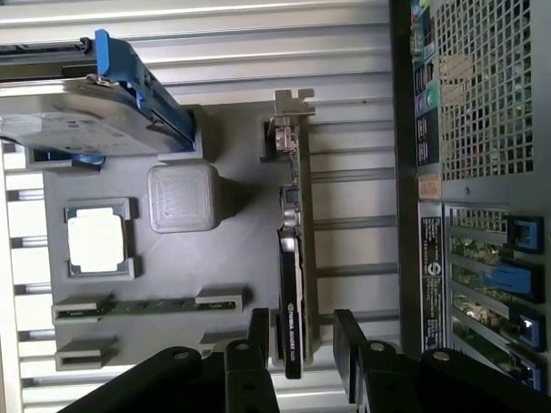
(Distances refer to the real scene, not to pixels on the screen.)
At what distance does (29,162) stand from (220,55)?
0.163 metres

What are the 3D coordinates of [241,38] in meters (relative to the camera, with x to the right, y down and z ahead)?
(-0.028, -0.137, 0.293)

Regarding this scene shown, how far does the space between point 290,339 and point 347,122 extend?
6.88 inches

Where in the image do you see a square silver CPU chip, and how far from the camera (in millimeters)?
[97,239], 276 millimeters

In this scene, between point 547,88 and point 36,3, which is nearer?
point 547,88

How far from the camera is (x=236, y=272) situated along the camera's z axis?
291mm

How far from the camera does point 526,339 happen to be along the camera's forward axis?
152mm

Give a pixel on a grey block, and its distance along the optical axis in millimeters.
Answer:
(184, 196), 151 millimeters

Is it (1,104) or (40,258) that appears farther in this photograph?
(40,258)

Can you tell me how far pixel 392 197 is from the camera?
294 millimetres

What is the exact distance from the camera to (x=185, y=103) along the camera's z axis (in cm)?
29.4

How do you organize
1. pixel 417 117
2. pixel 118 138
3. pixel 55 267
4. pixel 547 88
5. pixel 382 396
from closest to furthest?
1. pixel 382 396
2. pixel 547 88
3. pixel 118 138
4. pixel 417 117
5. pixel 55 267

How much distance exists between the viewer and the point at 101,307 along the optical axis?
275 mm

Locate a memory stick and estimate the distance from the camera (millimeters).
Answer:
[149, 306], 281 millimeters

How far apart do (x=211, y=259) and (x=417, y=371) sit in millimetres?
207

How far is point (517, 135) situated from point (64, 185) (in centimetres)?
30.8

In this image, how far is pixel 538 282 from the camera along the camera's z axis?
0.147 metres

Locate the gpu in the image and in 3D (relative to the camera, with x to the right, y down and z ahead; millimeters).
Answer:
[295, 250], at (12, 26, 216)

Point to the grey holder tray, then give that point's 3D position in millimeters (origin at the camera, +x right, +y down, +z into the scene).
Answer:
(230, 261), at (-36, 44, 291)

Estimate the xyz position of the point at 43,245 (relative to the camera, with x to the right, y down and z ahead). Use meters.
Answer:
(-0.193, 0.032, 0.297)

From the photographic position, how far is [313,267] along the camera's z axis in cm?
29.2

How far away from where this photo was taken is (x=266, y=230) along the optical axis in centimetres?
29.0
